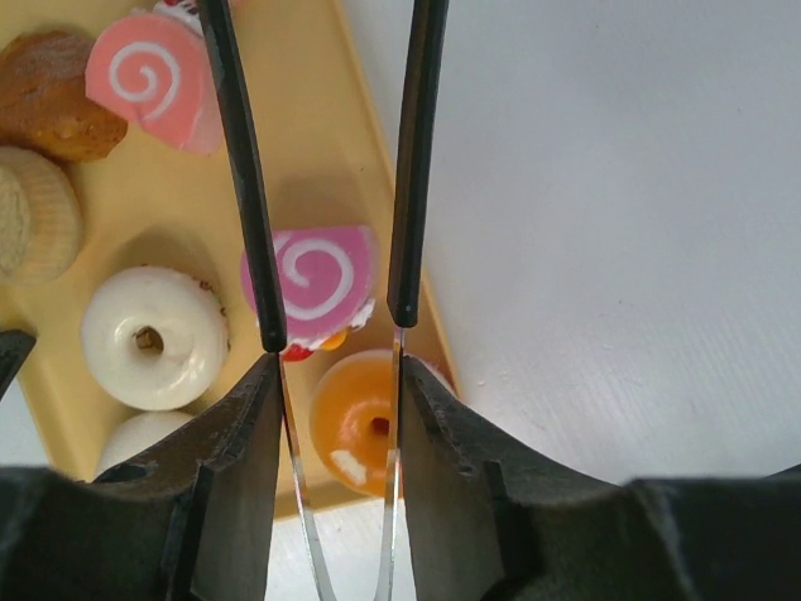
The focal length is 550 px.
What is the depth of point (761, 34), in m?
0.225
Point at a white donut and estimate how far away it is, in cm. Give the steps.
Location: (152, 331)
Edge pixels: (81, 338), (226, 338)
Size in pixels = 226 - 81 = 145 px
Actual size ≈ 7.0 cm
Depth = focal length * actual size / size in pixels = 550 * 7.0 / 145 = 26.6 cm
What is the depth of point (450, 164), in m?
0.251
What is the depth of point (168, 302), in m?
0.252
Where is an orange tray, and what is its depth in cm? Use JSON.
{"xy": [156, 195], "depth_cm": 27.3}
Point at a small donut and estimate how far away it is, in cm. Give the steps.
Location: (353, 392)
Edge pixels: (348, 486), (355, 354)
Size in pixels = sqrt((355 - 348)^2 + (486 - 354)^2) = 132 px
Actual size ≈ 5.7 cm
Depth = focal length * actual size / size in pixels = 550 * 5.7 / 132 = 23.8 cm
